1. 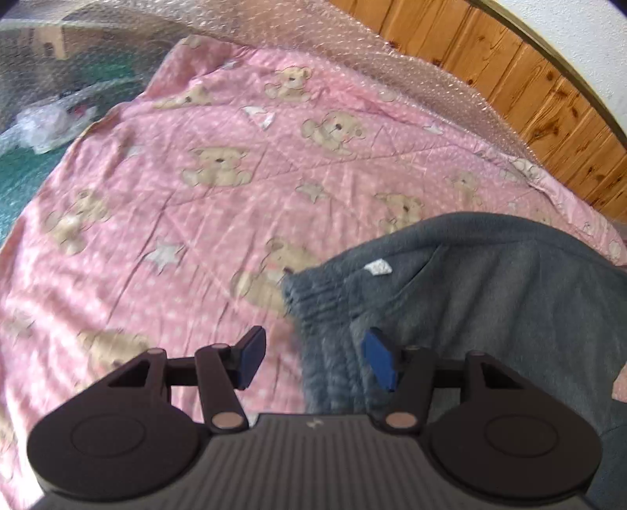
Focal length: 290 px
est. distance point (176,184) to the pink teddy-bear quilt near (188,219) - 4.0 centimeters
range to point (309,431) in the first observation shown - 5.6 centimeters
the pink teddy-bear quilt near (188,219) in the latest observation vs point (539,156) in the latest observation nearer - the pink teddy-bear quilt near (188,219) in the latest observation
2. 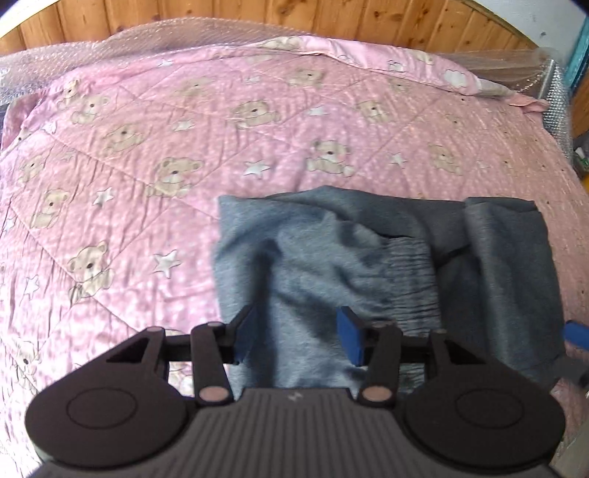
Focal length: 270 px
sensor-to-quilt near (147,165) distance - 26.7 centimeters
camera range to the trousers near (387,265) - 19.4 centimeters
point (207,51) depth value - 34.3 centimeters
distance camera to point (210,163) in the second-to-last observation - 23.5 centimeters
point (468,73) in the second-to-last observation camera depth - 29.9 centimeters
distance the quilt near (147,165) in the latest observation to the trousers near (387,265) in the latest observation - 27.1 centimeters
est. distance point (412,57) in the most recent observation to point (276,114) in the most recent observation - 34.5 centimeters
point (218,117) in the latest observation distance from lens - 31.1 centimeters
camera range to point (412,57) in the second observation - 41.2 centimeters
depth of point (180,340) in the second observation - 8.6 centimeters
